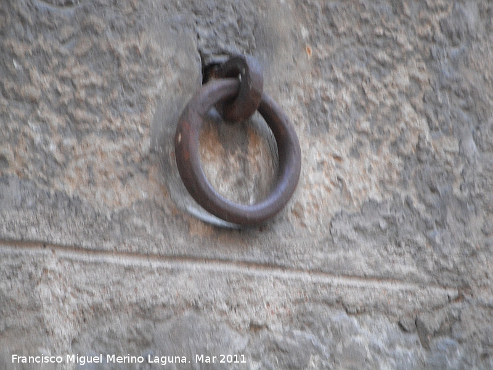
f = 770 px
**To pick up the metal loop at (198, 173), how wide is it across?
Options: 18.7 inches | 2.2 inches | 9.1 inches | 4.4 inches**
4.4 inches

